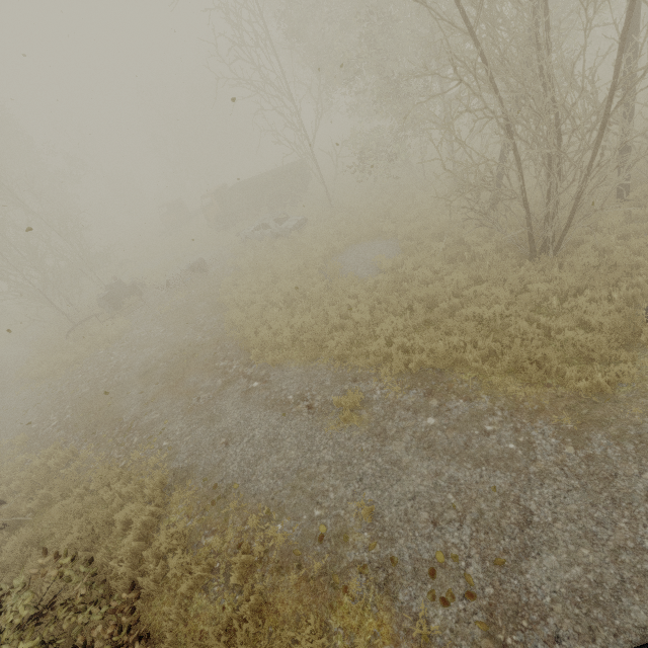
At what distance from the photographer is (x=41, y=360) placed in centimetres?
1531

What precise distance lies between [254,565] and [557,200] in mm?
10442

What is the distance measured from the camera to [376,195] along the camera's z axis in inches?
717

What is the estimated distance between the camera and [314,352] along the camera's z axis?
9.13 metres

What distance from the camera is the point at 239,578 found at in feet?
17.6

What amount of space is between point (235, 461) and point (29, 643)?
4.00m

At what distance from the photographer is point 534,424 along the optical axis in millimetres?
5809

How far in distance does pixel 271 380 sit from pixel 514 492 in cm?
620

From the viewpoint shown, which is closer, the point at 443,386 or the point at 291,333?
the point at 443,386

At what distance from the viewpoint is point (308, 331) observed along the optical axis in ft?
32.7

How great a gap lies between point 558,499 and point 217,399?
8033mm

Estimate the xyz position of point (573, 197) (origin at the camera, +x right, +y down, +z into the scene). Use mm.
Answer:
(5877, -2968, 7629)

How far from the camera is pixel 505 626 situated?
13.2 feet

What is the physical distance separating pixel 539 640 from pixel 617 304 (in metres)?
6.16

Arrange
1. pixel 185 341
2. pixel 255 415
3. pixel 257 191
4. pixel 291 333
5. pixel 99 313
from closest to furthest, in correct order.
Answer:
pixel 255 415 → pixel 291 333 → pixel 185 341 → pixel 99 313 → pixel 257 191

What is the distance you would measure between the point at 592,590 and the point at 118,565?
775cm

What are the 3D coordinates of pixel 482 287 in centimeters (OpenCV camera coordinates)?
(415, -97, 849)

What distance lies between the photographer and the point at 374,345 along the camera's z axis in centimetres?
825

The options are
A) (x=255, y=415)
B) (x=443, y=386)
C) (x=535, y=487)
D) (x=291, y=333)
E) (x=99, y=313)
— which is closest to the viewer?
(x=535, y=487)

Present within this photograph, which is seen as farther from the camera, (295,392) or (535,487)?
(295,392)

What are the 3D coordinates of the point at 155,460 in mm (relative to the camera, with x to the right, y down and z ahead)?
(-4248, 3431, 8164)
